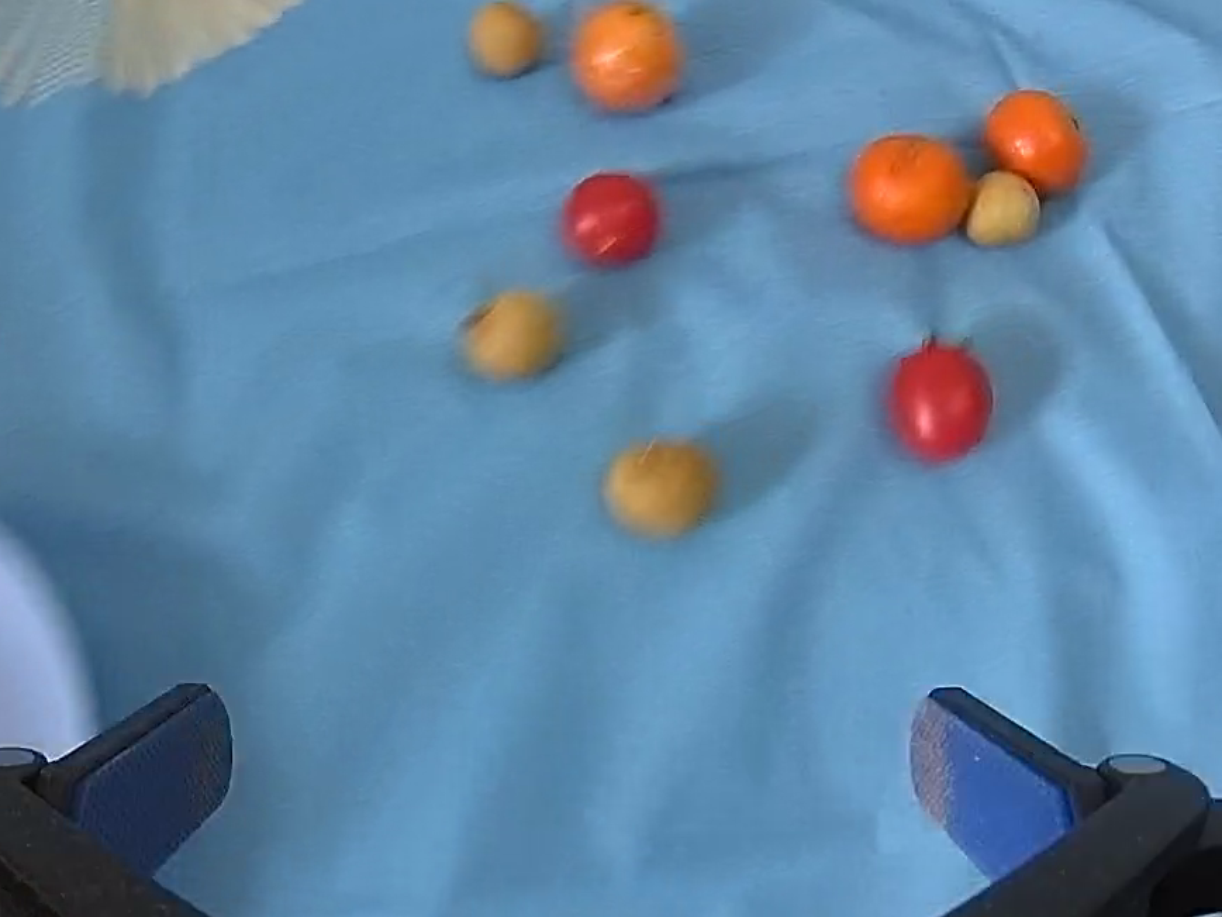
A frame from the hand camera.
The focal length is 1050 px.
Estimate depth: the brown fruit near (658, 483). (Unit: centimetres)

About 27.0 centimetres from the camera.

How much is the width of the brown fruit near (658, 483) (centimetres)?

The brown fruit near (658, 483): about 2.9 centimetres.

